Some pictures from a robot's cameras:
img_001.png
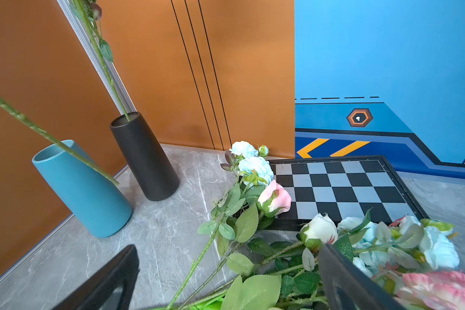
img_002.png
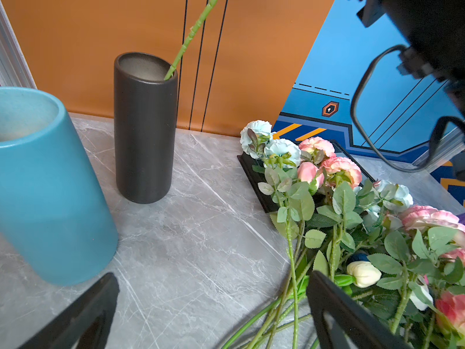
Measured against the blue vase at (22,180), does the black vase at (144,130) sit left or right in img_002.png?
Right.
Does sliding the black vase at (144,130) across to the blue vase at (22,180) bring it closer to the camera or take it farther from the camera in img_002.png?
Closer.
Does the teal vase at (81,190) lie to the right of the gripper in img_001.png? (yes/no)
No.
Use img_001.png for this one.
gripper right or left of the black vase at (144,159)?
Right.
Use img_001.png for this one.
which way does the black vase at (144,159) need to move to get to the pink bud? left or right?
Right.
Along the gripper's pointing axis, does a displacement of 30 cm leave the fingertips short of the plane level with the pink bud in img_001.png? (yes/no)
No.
